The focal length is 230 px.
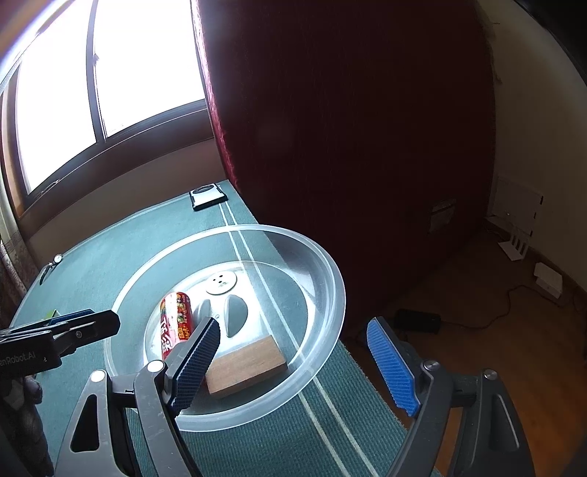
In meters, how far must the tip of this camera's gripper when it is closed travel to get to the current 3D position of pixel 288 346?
0.056

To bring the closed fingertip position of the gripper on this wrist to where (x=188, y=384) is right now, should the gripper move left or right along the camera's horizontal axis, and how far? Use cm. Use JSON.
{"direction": "left", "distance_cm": 4.3}

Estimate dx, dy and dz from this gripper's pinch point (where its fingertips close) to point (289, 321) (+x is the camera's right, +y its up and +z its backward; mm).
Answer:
(-6, -19, -64)

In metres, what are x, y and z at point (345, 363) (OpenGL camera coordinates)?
(0.038, -0.078, -0.154)

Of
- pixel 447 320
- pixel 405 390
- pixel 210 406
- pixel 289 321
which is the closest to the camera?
pixel 405 390

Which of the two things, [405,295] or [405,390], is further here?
[405,295]

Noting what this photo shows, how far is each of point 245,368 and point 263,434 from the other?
5.0 centimetres

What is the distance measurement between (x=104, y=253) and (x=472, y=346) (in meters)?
1.320

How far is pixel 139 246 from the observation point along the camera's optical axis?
352mm

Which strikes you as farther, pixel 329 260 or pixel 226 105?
pixel 226 105

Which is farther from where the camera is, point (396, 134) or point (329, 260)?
point (396, 134)

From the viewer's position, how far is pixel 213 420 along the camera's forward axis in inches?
3.83

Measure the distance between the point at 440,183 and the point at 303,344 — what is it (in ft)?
3.325

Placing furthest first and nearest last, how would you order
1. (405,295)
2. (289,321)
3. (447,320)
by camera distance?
(405,295)
(447,320)
(289,321)

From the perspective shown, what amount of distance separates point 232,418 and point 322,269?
0.139m

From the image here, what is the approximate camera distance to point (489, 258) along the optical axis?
111.3 cm

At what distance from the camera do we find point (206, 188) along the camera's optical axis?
0.547 metres

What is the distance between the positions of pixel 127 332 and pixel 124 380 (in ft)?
0.505

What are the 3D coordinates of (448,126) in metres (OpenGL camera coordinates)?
(0.688, 0.597, -0.714)

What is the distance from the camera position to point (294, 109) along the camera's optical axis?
478mm

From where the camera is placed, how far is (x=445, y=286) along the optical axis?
102.2cm

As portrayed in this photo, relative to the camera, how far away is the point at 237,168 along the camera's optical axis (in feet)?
1.661

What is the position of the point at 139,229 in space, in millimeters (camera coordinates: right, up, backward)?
(-350, 67, -420)

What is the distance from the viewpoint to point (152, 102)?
1.933 ft

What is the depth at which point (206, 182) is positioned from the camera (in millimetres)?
711

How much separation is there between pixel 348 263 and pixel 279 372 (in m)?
0.671

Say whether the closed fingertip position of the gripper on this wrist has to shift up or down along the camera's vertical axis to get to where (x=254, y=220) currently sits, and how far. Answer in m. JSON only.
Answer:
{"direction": "up", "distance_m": 0.098}
